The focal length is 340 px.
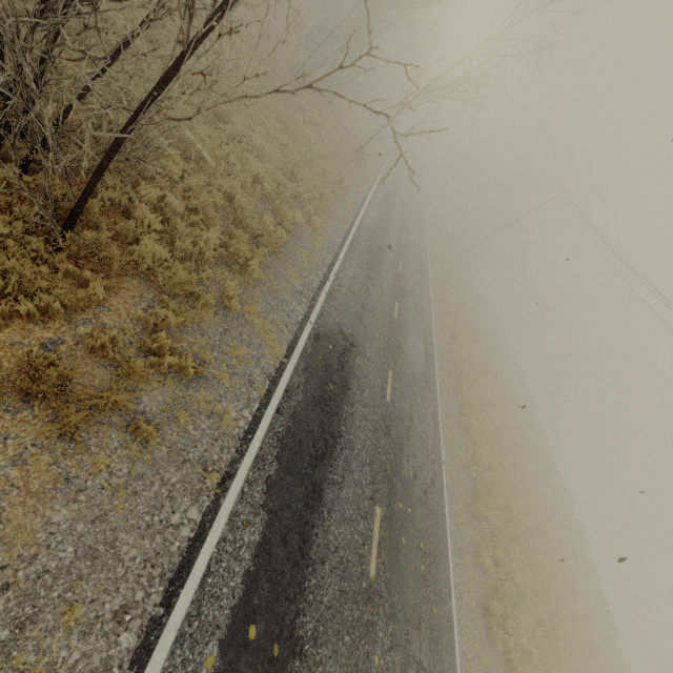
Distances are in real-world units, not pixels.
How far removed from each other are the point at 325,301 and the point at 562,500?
24.9m

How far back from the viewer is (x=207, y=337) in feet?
22.5

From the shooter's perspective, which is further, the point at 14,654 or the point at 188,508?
the point at 188,508

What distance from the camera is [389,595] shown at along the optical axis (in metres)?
7.07

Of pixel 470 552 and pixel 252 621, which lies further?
pixel 470 552

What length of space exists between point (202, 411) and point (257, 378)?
1592 mm

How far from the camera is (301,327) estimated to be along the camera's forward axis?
30.7ft

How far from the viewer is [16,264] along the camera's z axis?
4453mm

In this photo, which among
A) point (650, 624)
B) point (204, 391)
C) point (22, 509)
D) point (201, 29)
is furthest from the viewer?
point (650, 624)

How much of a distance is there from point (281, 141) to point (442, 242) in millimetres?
26223

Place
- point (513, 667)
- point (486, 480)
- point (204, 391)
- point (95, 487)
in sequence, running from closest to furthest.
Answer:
point (95, 487), point (204, 391), point (513, 667), point (486, 480)

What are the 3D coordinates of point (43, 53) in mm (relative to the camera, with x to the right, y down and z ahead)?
(-3842, -3717, 4414)

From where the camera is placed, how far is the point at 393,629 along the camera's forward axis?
266 inches

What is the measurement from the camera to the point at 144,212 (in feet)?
21.4

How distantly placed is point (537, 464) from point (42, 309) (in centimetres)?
2913

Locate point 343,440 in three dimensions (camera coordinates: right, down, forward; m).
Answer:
(0.17, 2.54, 8.25)

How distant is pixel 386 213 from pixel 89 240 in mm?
19893

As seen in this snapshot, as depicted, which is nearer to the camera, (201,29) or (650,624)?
(201,29)

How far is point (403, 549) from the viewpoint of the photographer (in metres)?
8.10

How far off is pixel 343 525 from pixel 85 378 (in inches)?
214

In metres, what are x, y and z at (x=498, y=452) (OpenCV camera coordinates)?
(8.73, 6.24, 18.08)

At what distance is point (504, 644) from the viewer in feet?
33.2
